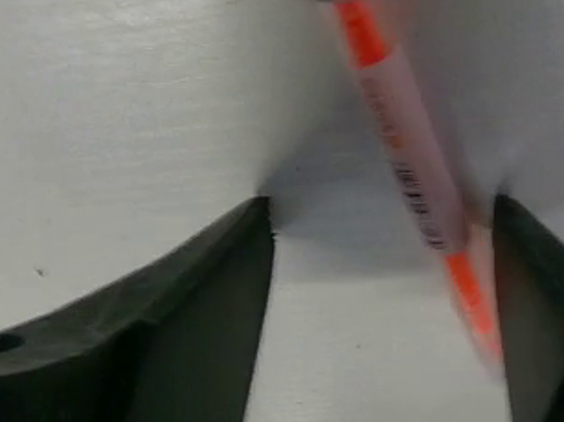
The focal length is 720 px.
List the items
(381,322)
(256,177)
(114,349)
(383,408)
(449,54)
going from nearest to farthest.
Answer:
(114,349), (449,54), (256,177), (381,322), (383,408)

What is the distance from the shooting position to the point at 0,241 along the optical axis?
170 millimetres

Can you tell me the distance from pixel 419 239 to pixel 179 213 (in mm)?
50

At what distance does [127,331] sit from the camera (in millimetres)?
86

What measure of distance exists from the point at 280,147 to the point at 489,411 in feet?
0.346

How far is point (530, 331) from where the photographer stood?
0.093 meters

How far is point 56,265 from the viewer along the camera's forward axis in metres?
0.174

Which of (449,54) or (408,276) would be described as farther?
(408,276)

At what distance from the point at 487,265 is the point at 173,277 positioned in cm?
7.7

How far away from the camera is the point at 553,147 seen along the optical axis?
12.9 centimetres

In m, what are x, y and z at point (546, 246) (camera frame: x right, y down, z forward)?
(0.041, 0.006, 0.108)

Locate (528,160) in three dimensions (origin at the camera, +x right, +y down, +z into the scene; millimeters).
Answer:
(47, -9, 133)

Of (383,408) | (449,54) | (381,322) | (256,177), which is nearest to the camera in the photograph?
(449,54)

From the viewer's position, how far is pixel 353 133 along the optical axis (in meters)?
0.134

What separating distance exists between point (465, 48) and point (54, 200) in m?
0.090

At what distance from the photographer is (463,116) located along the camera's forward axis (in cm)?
12.7

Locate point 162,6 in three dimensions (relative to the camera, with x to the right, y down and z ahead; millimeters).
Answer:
(-20, -34, 120)

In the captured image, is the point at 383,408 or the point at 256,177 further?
the point at 383,408

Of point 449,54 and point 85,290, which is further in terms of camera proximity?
point 85,290

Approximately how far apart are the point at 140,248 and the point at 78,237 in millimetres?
13

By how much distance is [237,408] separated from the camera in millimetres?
125

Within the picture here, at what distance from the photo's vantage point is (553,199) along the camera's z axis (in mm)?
139
